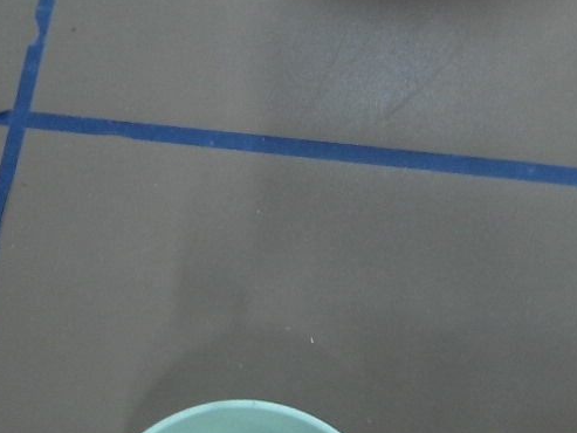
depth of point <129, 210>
295 millimetres.

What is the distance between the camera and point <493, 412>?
257 millimetres.

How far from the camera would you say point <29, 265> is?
293 millimetres.

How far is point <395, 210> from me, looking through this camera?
282 millimetres.

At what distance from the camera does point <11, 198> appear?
302 millimetres.

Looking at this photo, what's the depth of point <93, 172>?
301 millimetres.

